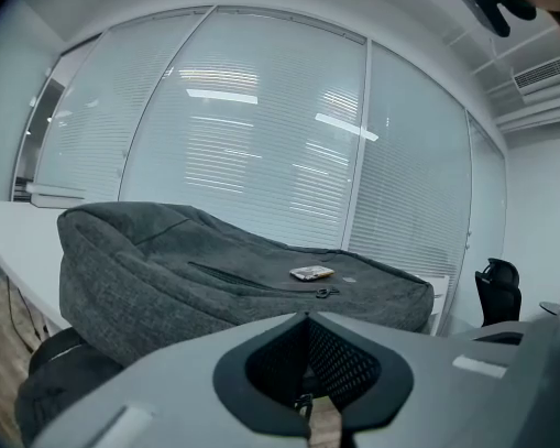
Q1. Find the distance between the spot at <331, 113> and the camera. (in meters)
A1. 0.728 m.

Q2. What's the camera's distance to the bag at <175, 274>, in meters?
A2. 0.116 m.

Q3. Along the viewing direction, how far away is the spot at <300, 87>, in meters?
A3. 0.713 m.

